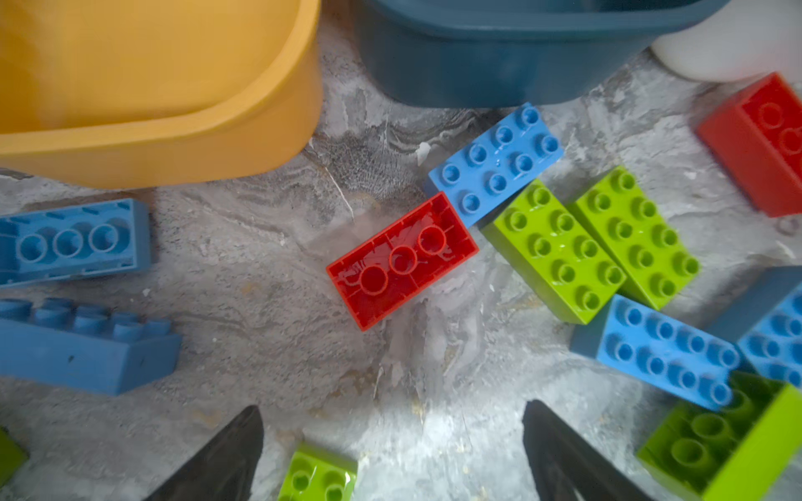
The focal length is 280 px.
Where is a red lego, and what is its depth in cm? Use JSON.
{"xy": [380, 275], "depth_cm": 13.0}
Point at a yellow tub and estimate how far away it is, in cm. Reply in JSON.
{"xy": [151, 92], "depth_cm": 15.0}
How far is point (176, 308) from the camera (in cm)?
14.3
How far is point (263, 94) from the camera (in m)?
0.09
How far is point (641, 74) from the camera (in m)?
0.17
